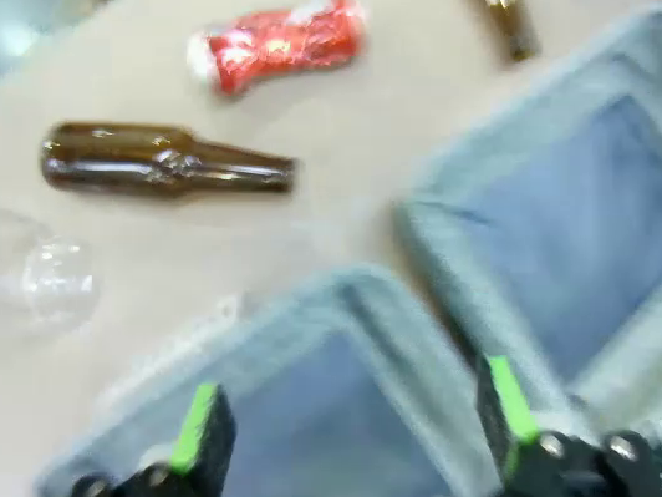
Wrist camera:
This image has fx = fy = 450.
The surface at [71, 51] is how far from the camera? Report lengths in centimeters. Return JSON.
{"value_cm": 35.0}
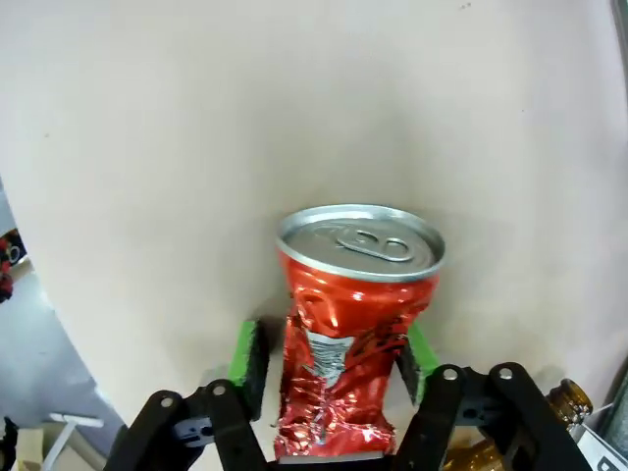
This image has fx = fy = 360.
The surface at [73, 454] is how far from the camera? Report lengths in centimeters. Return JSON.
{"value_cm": 156.1}
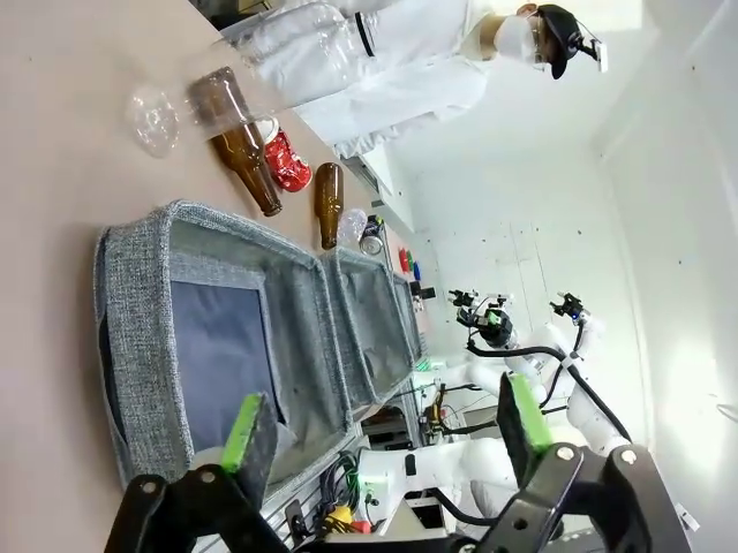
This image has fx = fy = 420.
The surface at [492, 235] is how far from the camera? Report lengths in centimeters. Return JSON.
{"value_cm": 384.9}
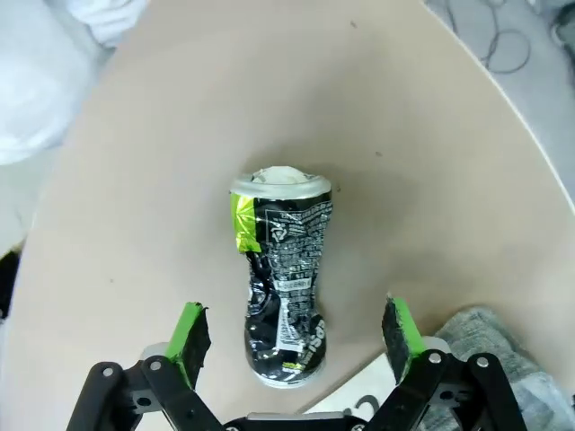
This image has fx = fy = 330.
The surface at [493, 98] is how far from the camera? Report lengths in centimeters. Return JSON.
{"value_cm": 17.7}
